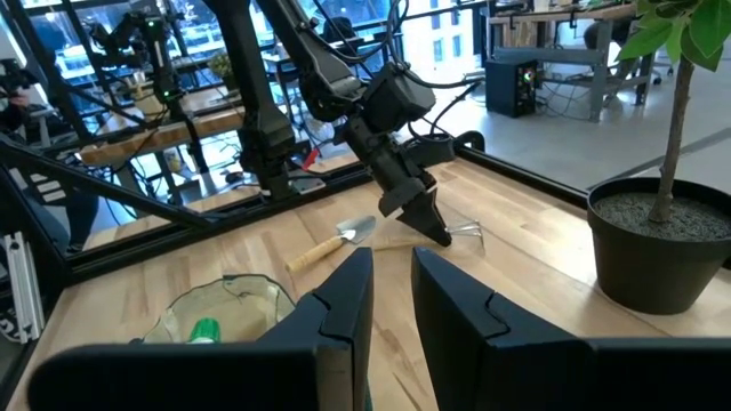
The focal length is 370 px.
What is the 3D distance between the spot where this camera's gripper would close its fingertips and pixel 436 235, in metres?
0.39

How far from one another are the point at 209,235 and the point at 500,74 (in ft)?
11.38

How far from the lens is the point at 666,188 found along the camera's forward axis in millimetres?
328

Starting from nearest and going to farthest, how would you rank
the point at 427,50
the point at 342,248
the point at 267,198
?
the point at 342,248, the point at 267,198, the point at 427,50

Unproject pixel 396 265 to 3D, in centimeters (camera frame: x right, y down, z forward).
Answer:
(4.3, 8.3, 48.6)

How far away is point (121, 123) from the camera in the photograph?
1.65 meters

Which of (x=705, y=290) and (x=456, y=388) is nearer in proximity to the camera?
(x=456, y=388)

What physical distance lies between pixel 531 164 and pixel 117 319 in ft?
8.71

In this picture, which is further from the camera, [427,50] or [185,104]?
[427,50]

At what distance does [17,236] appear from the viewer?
51.3 centimetres

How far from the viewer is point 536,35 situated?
11.580 ft

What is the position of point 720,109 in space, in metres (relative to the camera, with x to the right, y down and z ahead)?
(2.821, -0.730, 2.907)

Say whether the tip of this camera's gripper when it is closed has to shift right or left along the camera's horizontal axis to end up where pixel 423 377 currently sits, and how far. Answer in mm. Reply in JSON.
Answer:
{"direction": "right", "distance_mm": 44}

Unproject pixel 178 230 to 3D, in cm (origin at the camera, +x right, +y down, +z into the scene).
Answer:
(-32.2, 5.0, 64.5)

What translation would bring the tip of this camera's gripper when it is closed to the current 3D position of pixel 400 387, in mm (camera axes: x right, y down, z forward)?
(22, 148, 222)

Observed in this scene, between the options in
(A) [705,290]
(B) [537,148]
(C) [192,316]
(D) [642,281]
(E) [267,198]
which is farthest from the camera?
(B) [537,148]

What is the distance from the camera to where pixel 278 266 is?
0.53 meters

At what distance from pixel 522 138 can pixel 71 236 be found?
3165mm

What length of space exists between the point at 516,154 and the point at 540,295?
8.681 feet

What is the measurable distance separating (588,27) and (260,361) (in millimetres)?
3871

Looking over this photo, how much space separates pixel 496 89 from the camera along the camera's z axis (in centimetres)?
358.6

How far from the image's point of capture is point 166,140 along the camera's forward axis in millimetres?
1472

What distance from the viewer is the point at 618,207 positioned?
373 mm

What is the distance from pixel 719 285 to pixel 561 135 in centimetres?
298.2

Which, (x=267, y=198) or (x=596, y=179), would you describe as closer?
(x=267, y=198)

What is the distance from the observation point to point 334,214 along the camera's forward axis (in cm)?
63.9

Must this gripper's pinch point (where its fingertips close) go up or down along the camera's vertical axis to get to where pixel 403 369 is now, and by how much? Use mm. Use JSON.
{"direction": "down", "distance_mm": 139}
